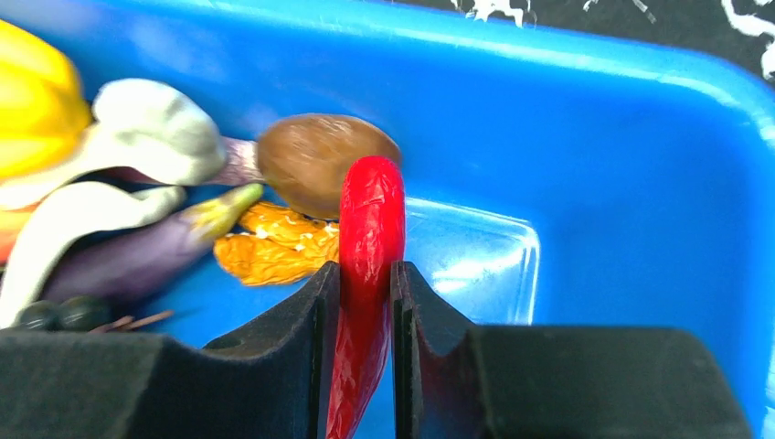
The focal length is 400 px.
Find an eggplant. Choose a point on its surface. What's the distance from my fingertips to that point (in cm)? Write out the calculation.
Where the fingertips would meet: at (365, 269), depth ≈ 14.9 cm
Eggplant: at (122, 270), depth ≈ 20.2 cm
Ahead = object depth - fingertip depth = 20.2 - 14.9 = 5.3 cm
Right of the fingertips ≈ -12.9 cm
Down from the fingertips ≈ 0.7 cm
Total distance = √(ahead² + right² + down²) = √(5.3² + (-12.9)² + 0.7²) = 14.0 cm
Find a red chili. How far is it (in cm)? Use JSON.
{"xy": [372, 210], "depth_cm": 14.2}
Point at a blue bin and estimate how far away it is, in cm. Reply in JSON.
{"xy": [588, 142], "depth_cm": 15.3}
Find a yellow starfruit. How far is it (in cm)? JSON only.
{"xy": [44, 107], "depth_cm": 17.0}
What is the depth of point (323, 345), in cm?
10.0
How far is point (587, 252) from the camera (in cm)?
19.4
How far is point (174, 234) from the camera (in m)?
0.208
